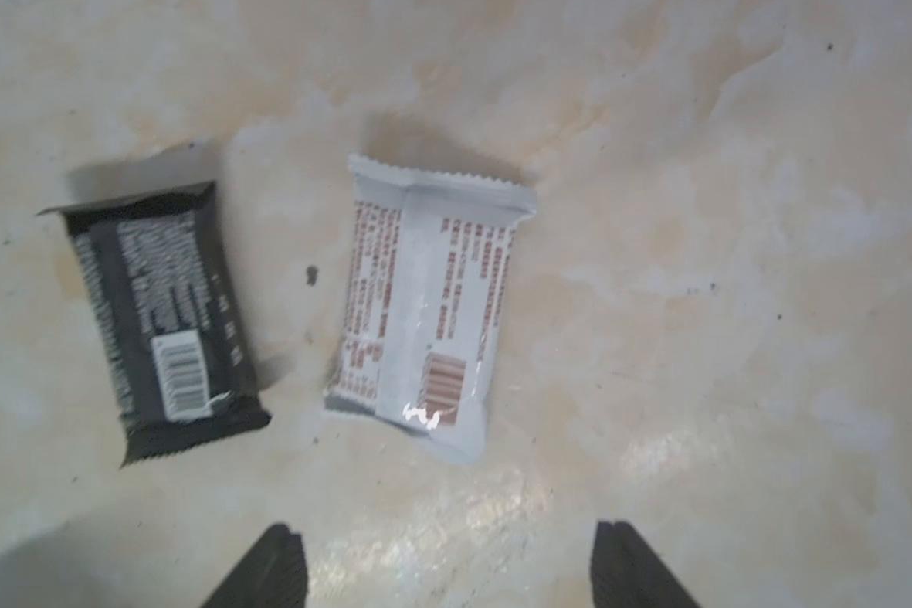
In a photo editor, should I drag the black packet at (x=150, y=252) left or right to bring it horizontally closer to the white packet at (x=433, y=222)? Format: JSON
Answer:
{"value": "right"}
To bring the black packet at (x=150, y=252) horizontally closer to the white packet at (x=433, y=222), is moving it rightward in the image the wrong way? Format: JSON
Answer:
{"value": "no"}
